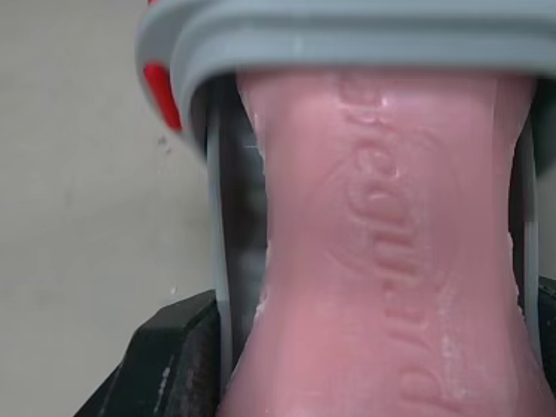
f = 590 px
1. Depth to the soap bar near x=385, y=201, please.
The z-distance from the camera to the soap bar near x=385, y=201 is 2.9 in.
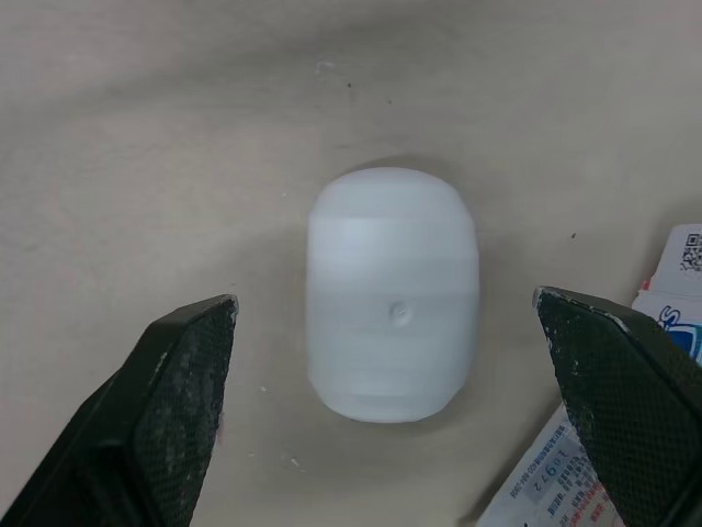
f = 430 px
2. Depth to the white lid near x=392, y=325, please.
The z-distance from the camera to the white lid near x=392, y=325 is 3.7 in.
